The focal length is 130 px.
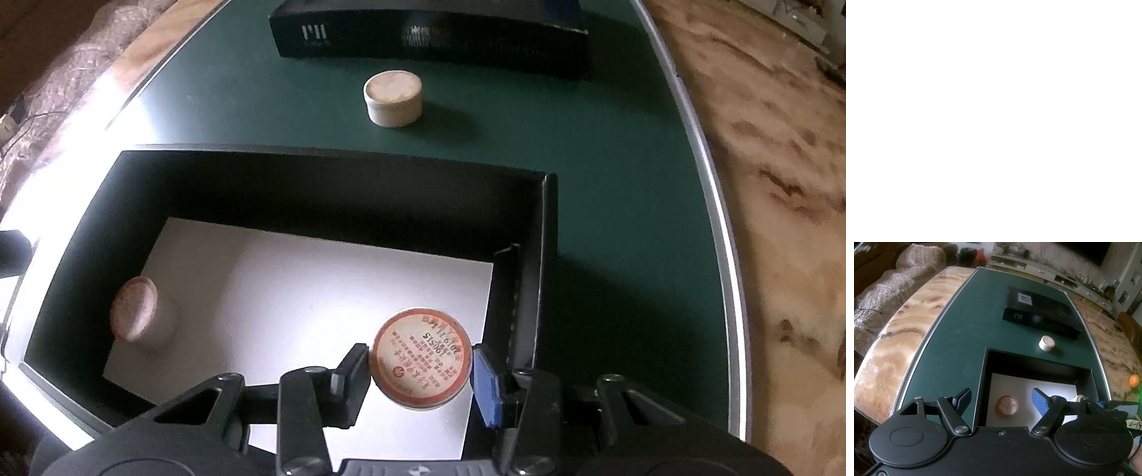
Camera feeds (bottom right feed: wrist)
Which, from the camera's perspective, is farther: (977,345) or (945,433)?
(977,345)

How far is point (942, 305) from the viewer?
0.398m

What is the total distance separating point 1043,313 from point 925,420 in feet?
1.340

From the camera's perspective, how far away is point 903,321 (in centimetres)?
32.6

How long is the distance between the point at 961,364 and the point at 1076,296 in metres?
2.235

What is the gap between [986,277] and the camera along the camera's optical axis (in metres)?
0.576

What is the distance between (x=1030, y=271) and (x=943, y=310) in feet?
5.734

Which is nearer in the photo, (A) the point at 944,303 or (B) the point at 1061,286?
(A) the point at 944,303

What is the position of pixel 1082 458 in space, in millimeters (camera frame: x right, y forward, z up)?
(33, 35, -40)

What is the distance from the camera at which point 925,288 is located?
0.453 meters

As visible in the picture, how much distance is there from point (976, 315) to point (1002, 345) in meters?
0.130

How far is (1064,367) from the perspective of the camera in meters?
0.274

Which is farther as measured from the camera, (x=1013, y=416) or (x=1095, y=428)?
(x=1013, y=416)

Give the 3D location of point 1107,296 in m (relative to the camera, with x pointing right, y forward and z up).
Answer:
(1.991, 1.726, 1.153)

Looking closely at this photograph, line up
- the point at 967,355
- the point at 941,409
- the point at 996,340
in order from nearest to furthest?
1. the point at 941,409
2. the point at 967,355
3. the point at 996,340

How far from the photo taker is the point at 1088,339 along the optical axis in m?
0.458

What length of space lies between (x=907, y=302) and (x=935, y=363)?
1.049 ft

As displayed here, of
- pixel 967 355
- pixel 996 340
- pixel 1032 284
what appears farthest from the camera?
pixel 1032 284

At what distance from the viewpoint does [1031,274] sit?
1629 millimetres

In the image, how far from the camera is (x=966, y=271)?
2.034 ft

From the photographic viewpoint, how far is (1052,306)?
0.434 metres

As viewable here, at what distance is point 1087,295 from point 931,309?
2270 millimetres

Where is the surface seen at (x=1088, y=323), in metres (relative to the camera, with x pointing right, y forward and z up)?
(0.458, 0.581, 0.182)
